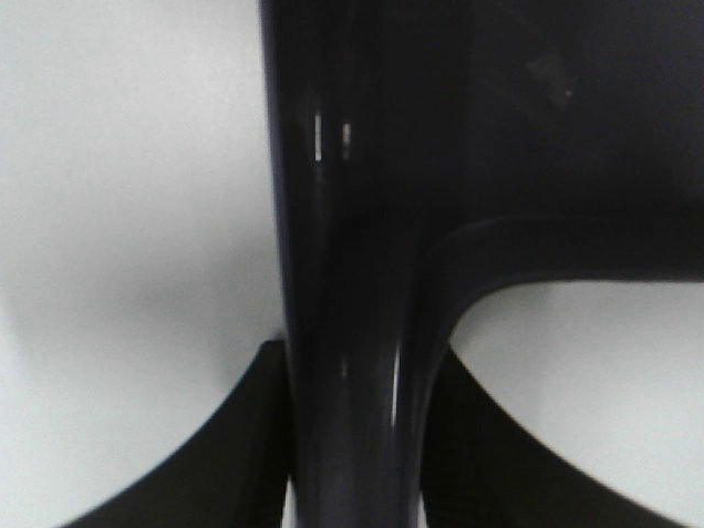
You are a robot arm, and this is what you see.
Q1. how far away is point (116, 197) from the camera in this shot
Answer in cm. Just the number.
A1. 9.8

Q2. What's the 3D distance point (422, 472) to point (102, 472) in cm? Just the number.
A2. 7.5

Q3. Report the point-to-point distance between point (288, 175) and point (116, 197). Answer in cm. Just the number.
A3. 3.2

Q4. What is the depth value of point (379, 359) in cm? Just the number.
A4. 12.2

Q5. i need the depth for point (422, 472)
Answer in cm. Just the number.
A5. 11.0

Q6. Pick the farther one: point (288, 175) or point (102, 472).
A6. point (102, 472)

